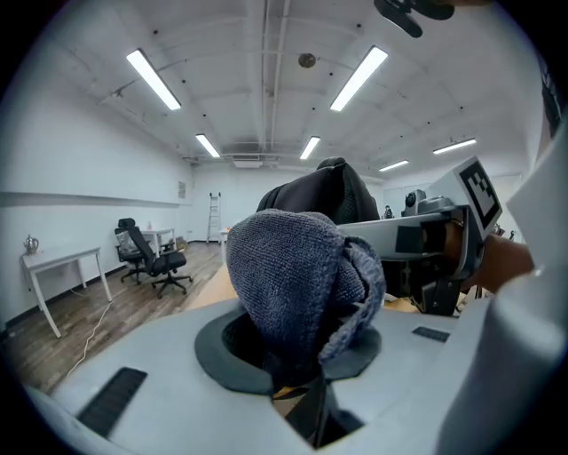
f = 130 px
Point to the bunched blue-grey cloth.
<297, 276>
